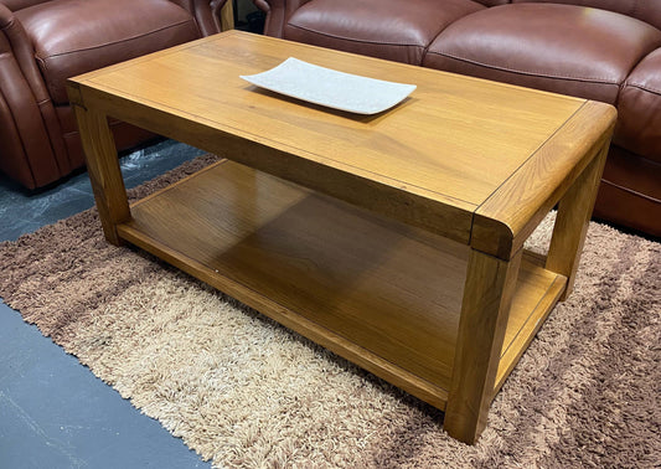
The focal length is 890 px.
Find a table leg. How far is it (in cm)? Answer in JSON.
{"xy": [479, 343], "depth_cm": 146.0}
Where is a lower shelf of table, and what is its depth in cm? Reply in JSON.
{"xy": [334, 273], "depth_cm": 184.7}
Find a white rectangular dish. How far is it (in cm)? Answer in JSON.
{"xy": [331, 87], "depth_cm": 174.2}
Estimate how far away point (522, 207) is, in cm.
138.6
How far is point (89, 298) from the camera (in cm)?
186.1
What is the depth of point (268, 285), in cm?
180.9
